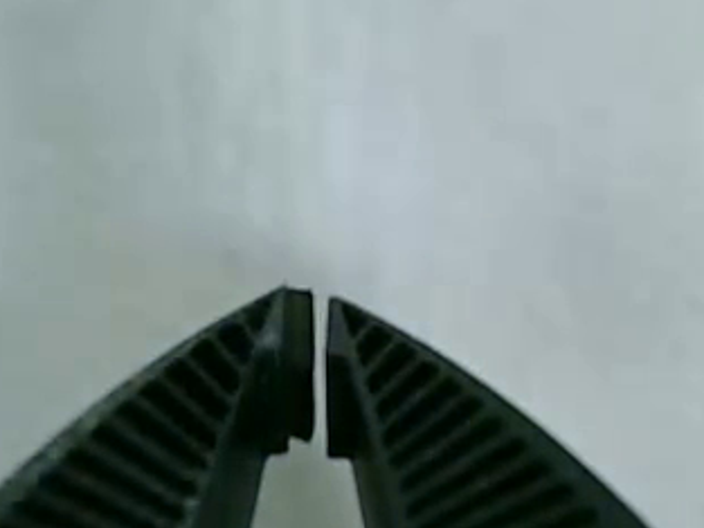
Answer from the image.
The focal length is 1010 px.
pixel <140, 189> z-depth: 6.7 in
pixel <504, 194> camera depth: 5.8 in
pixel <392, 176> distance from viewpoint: 6.1 in
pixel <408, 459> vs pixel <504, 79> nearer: Pixel <408, 459>
